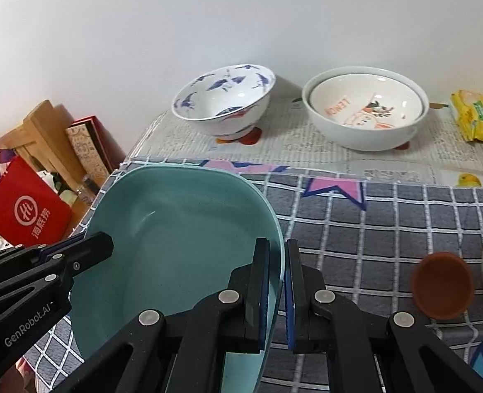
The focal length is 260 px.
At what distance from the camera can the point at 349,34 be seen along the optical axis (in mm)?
344

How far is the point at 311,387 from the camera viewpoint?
0.180 metres

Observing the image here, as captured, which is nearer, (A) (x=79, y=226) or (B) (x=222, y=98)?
(A) (x=79, y=226)

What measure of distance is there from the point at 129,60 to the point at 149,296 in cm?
56.3

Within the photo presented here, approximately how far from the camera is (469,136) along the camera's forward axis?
0.270 metres

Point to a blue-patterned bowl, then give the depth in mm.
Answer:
[221, 102], 473 mm

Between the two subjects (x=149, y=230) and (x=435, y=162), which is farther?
(x=435, y=162)

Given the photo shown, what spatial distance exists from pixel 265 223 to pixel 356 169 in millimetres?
233

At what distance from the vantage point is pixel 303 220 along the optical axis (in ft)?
0.973

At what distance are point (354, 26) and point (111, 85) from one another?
596mm

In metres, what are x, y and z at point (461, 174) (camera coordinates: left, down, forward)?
(-0.299, -0.027, 0.254)

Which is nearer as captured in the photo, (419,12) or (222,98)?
(419,12)

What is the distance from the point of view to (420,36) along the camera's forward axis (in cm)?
29.3

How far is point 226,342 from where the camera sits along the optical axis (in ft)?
0.215

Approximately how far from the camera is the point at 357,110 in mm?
381

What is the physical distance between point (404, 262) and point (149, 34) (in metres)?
0.602

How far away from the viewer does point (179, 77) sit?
1.684 ft

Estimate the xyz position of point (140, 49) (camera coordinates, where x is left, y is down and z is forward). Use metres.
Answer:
(0.241, -0.322, 0.478)
